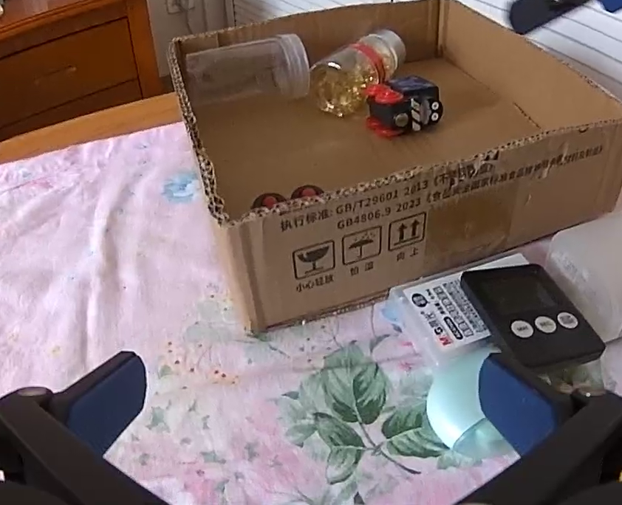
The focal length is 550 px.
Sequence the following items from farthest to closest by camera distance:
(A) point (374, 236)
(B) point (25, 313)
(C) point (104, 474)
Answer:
1. (B) point (25, 313)
2. (A) point (374, 236)
3. (C) point (104, 474)

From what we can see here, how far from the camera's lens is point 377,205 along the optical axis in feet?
0.810

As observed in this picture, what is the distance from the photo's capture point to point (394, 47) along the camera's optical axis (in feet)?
1.393

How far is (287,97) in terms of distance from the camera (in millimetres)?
424

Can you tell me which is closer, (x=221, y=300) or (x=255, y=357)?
(x=255, y=357)

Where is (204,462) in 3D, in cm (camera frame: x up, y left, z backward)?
(-9.4, 4.7, -23.0)

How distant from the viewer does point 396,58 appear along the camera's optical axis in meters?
0.424

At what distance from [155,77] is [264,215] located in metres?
1.062

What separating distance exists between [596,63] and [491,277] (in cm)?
46.6

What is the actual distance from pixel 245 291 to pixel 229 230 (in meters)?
0.039

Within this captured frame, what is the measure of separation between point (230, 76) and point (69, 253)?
0.178 meters

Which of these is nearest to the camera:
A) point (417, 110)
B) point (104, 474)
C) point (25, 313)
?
point (104, 474)

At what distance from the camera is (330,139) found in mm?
382

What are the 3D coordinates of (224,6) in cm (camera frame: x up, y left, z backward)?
(73.0, 26.0, -150.7)

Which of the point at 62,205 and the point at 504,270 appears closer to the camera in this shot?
the point at 504,270

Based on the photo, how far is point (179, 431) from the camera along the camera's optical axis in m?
0.241

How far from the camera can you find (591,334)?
238 mm

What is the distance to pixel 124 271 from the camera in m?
0.318

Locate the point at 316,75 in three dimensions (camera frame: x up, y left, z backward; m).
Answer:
(0.133, -0.004, -0.401)

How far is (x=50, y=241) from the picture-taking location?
1.115ft

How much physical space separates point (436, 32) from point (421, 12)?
27 millimetres

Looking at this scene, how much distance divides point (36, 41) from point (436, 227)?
1006mm

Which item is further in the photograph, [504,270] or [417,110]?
[417,110]
